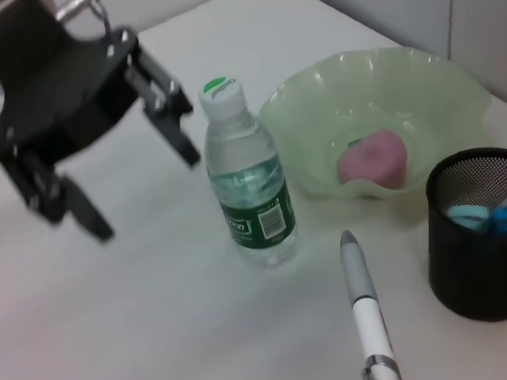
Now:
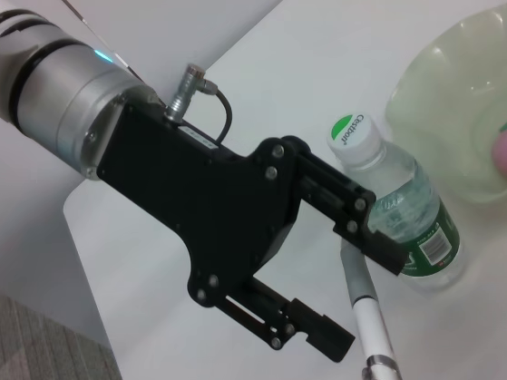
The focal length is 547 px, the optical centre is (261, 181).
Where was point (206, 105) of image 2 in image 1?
hidden
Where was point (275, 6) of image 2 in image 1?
[189, 10]
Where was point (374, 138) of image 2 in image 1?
[238, 101]
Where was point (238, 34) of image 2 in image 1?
[149, 24]
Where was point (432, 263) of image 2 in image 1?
[266, 237]
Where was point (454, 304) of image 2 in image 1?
[277, 280]
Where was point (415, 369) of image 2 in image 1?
[229, 329]
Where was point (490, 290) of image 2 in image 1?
[309, 273]
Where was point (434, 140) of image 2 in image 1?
[296, 145]
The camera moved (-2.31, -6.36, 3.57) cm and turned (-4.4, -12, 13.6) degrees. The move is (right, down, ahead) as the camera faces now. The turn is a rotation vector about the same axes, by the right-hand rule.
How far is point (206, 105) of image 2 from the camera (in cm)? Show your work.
Match in image 1: hidden, so can't triangulate
Depth: about 78.6 cm
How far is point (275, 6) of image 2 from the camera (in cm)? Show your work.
Match in image 1: (189, 10)
Lens distortion: small
With the camera's turn undone = (189, 10) rotated by (4.4, 12, -13.6) degrees = (259, -26)
Disparity in y = -26 - 6 = -32 px
Pixels from centre = -26 - 181 = -207 px
Depth = (focal length * move down - pixels from centre * move ahead) / disparity = (547 * (-6.36) - (-207) * 3.57) / (-32) = (-3478.92 - (-738.99)) / (-32) = -2739.93 / (-32) = 85.6 cm
